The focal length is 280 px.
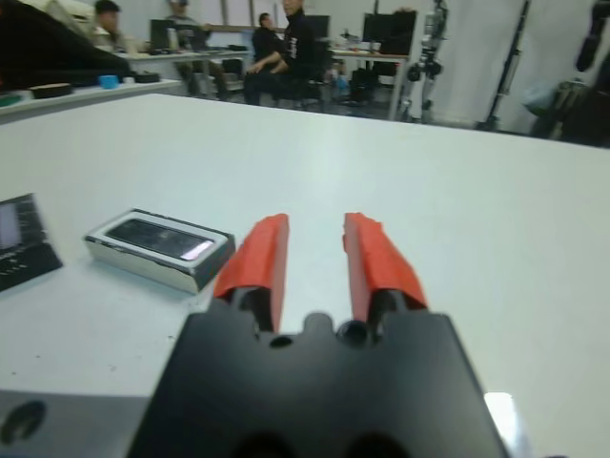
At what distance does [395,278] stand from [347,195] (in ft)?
0.887

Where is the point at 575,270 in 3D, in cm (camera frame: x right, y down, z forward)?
(21.7, 2.0, 23.3)

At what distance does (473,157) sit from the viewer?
1.566 ft

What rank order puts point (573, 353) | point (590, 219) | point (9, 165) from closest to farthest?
point (573, 353) < point (590, 219) < point (9, 165)

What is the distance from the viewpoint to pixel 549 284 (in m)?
0.217

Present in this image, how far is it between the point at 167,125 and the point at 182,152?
19.7cm

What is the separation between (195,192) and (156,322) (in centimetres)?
19.4

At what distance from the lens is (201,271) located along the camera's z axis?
0.193m

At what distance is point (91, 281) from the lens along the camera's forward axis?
0.201 m

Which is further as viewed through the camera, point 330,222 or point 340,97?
point 340,97

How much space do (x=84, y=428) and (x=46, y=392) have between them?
3.3 centimetres

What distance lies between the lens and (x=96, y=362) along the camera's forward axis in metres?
0.151

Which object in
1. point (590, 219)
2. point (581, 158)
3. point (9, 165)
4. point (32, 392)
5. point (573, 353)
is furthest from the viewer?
point (581, 158)

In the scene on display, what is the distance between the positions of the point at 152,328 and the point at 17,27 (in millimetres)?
1229

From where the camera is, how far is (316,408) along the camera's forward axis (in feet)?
0.149

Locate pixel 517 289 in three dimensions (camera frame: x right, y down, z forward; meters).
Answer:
(0.152, 0.032, 0.212)

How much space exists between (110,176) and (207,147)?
0.516 ft

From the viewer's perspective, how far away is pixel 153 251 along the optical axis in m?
0.199

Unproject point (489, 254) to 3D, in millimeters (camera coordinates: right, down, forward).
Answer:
(153, 6, 248)

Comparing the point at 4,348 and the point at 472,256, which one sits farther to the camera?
the point at 472,256

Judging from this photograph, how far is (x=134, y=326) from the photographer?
172mm

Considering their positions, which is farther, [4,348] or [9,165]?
[9,165]

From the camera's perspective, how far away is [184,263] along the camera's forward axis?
18.7 centimetres
